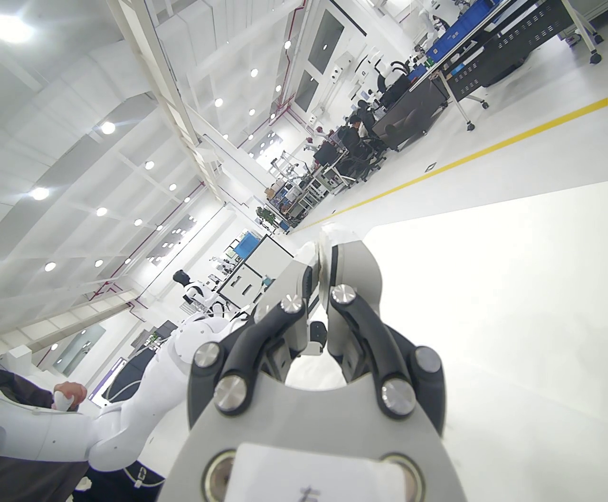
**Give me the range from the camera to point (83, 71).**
2.38m

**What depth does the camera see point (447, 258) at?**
0.41m

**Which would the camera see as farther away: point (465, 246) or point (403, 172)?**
point (403, 172)

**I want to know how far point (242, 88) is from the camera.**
5.44m

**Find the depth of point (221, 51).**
3.89m

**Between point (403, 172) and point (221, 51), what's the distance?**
3.77m

